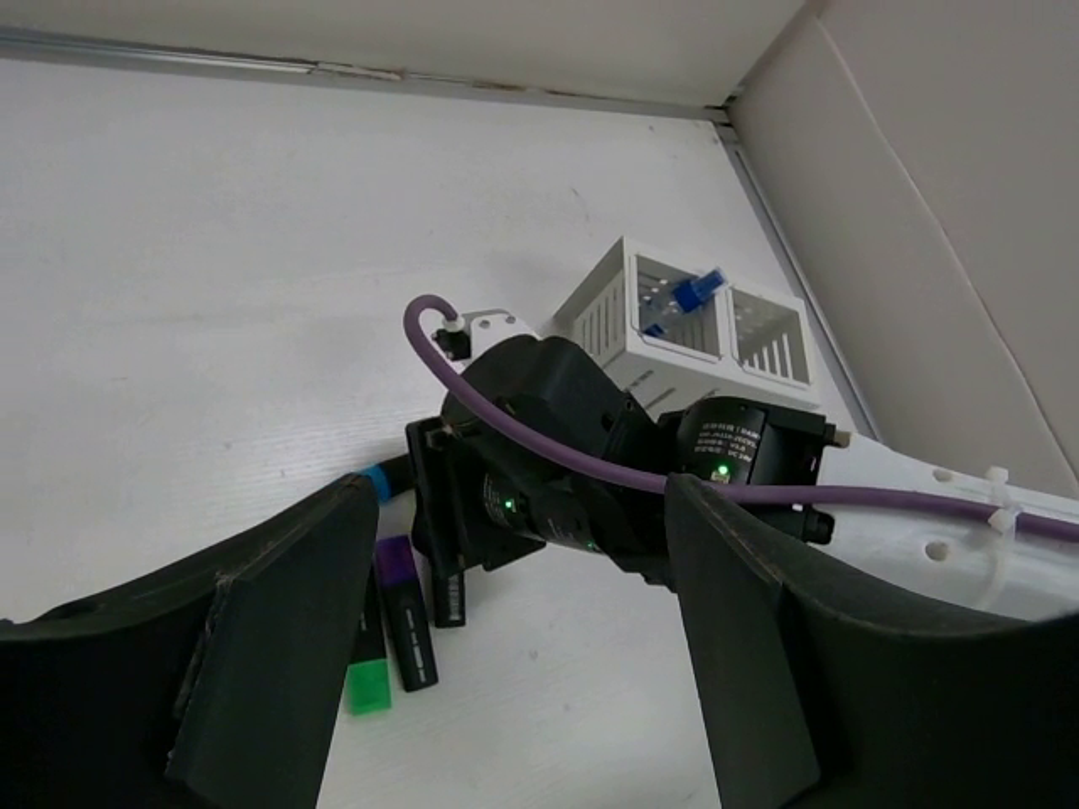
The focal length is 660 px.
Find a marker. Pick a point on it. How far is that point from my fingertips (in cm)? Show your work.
Where the fingertips would meet: pixel (518, 486), depth: about 14.9 cm
Marker: pixel (398, 580), depth: about 45.5 cm
Forward = object depth - fingertip depth = 45.5 - 14.9 = 30.6 cm
Right of the fingertips: about -9.5 cm
Down from the fingertips: about 9.9 cm
Total distance = sqrt(forward^2 + right^2 + down^2) = sqrt(30.6^2 + (-9.5)^2 + 9.9^2) = 33.5 cm
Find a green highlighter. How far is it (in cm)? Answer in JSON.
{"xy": [368, 669], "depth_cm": 42.5}
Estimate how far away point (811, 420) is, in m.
0.284
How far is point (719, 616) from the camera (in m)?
0.102
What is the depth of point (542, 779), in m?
0.460
